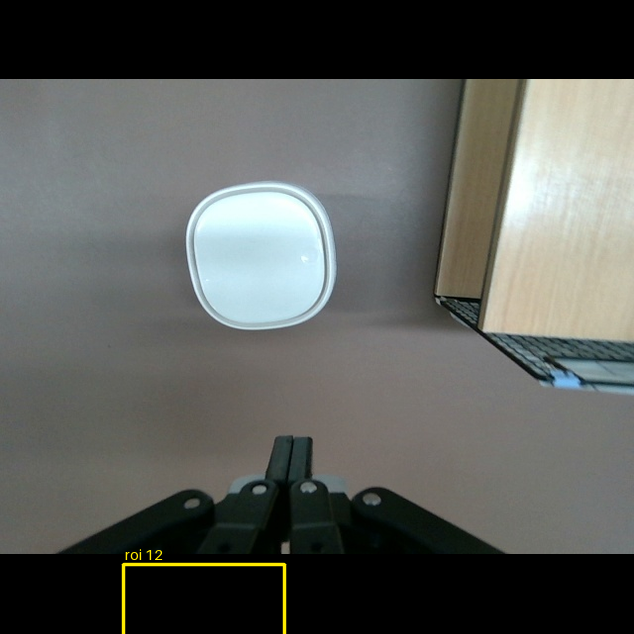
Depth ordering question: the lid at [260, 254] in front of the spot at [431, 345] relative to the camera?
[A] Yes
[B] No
A

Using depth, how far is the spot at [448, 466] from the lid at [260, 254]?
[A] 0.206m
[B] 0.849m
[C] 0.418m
C

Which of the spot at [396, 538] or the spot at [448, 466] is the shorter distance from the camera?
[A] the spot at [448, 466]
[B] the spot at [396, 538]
B

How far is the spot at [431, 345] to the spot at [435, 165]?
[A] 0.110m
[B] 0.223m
B

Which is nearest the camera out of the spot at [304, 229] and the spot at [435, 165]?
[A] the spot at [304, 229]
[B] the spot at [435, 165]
A

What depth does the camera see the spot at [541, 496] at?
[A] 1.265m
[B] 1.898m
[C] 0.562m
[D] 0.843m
C

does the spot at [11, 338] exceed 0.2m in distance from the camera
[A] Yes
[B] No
A

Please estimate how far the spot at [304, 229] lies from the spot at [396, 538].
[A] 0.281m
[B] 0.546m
A

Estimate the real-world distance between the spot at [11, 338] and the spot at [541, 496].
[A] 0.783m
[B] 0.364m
A

